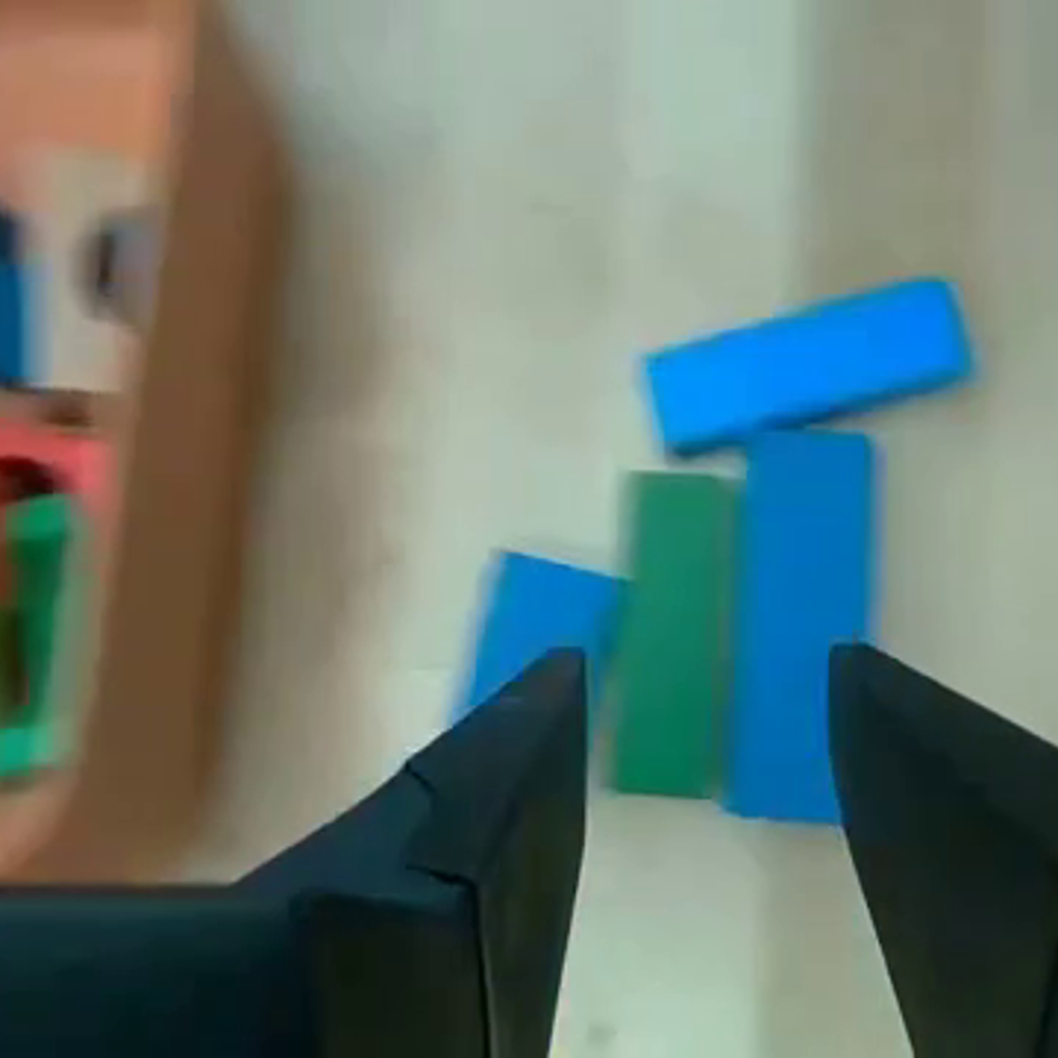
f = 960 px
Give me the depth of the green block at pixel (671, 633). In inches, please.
8.8
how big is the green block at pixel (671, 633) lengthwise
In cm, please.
7.5
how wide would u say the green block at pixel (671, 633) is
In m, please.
0.025
